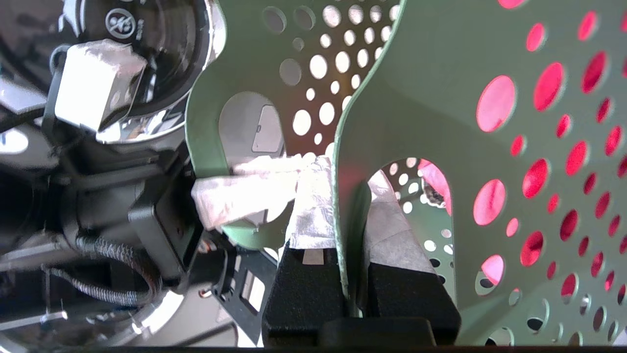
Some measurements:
what is distance of point x=251, y=309 to the camera
Answer: Depth: 553mm.
Distance from point x=251, y=309 to point x=251, y=292?
Answer: Approximately 31mm.
Estimate depth: point x=251, y=292.
Answer: Somewhere near 573mm.
